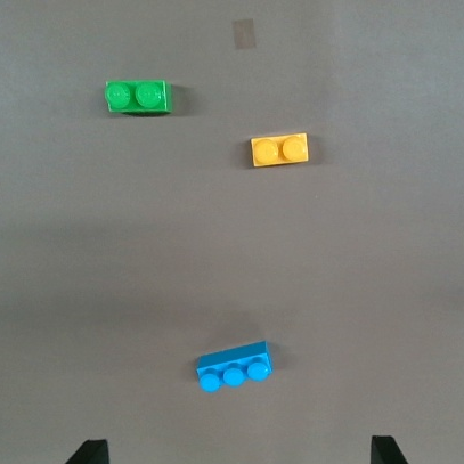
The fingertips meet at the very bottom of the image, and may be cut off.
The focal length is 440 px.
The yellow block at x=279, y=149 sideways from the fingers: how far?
right: 2.0 centimeters
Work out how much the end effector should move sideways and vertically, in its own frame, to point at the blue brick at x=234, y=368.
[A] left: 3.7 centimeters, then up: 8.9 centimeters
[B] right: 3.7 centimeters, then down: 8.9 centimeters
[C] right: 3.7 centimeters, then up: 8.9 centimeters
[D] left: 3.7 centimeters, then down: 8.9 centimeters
D
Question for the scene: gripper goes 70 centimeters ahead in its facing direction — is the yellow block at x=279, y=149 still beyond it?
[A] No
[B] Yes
A
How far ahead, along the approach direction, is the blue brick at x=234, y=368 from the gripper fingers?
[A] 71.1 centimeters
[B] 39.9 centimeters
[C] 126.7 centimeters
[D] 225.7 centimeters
B
